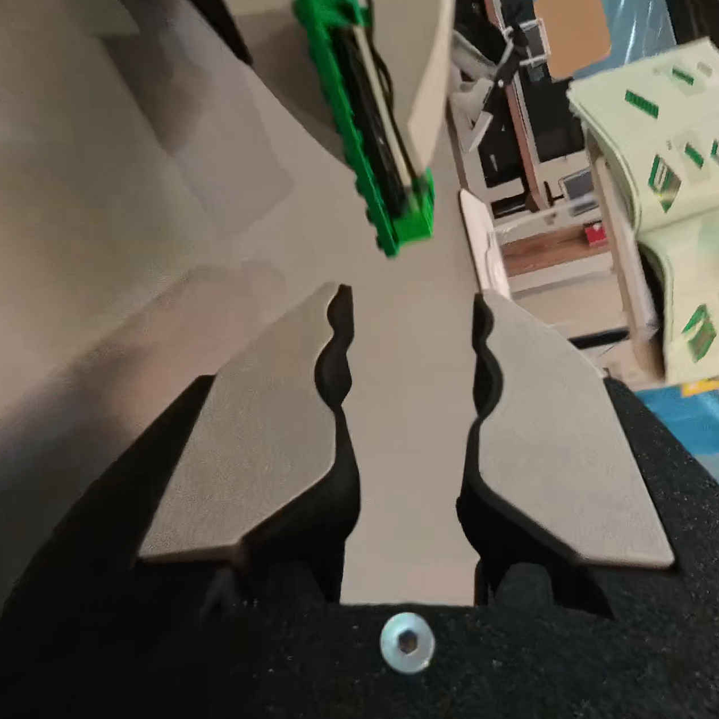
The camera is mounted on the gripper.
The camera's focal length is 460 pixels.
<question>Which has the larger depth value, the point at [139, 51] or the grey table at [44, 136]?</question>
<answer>The point at [139, 51] is deeper.</answer>
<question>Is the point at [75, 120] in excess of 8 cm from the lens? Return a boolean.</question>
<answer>True</answer>
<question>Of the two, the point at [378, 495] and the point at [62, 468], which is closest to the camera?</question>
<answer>the point at [62, 468]</answer>
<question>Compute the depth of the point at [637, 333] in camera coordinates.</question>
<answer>It's roughly 47.8 cm from the lens.</answer>
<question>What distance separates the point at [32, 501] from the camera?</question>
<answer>Estimated at 10.9 cm.</answer>
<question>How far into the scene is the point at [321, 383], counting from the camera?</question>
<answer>I'd say 9.4 cm.</answer>
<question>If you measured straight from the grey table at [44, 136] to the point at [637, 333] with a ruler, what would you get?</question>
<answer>Looks like 53.1 cm.</answer>
